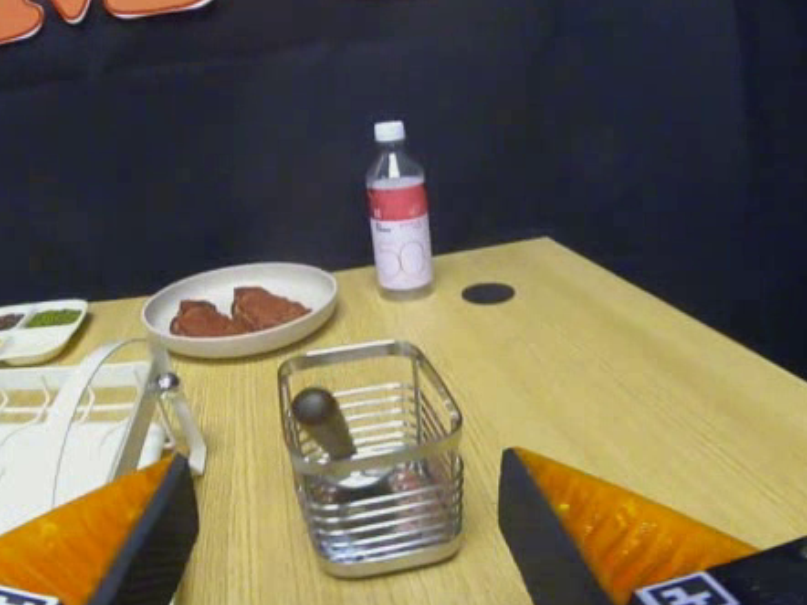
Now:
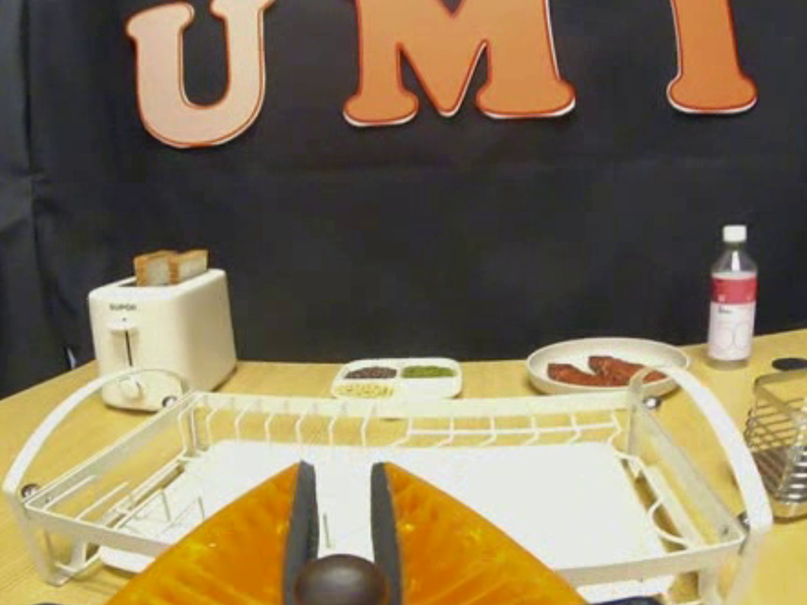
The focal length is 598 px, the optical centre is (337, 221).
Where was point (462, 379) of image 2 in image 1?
[81, 324]
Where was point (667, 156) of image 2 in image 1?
[337, 43]
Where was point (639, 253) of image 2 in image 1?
[310, 156]
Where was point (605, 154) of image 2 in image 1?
[260, 47]
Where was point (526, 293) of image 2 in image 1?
[191, 213]
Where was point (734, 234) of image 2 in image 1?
[389, 133]
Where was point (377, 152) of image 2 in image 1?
[13, 74]
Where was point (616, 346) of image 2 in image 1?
[267, 274]
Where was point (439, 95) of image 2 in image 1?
[64, 2]
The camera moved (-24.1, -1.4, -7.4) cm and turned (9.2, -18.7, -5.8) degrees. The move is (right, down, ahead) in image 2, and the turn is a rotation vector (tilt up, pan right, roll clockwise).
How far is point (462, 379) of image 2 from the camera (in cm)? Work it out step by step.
In image 1: (81, 324)
Lens distortion: too large to triangulate
Estimated depth ≈ 73.0 cm
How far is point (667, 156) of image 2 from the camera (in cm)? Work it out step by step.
In image 1: (337, 43)
Lens distortion: too large to triangulate
Estimated depth ≈ 79.6 cm
